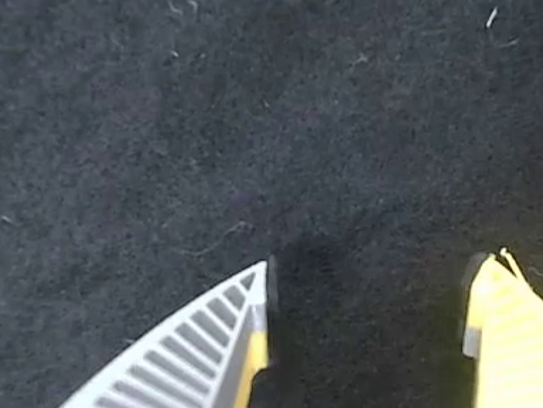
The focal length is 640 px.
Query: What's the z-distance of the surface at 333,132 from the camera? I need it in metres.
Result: 0.128 m
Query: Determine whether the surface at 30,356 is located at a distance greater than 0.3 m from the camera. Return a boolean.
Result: false
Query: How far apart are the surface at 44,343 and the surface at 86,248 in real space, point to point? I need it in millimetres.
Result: 21 mm
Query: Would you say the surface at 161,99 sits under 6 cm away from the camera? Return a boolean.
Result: false
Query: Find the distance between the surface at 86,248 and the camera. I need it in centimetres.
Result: 13.1 cm
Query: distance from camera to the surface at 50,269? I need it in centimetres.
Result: 13.1 cm
